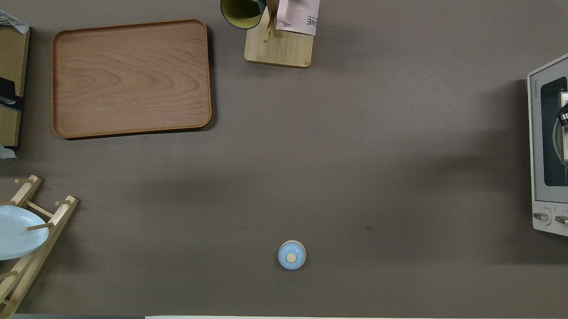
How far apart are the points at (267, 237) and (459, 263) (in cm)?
45.1
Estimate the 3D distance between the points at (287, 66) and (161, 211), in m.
0.456
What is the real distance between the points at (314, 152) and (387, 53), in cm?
30.3
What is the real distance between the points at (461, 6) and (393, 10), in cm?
16.9
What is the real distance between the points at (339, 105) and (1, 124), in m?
0.797
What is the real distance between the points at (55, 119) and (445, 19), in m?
0.970
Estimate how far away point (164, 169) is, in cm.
84.4
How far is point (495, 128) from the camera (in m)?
0.854
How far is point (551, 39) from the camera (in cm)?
88.0
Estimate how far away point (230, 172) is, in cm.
84.7
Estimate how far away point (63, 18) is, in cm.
87.9
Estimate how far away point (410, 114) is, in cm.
85.9
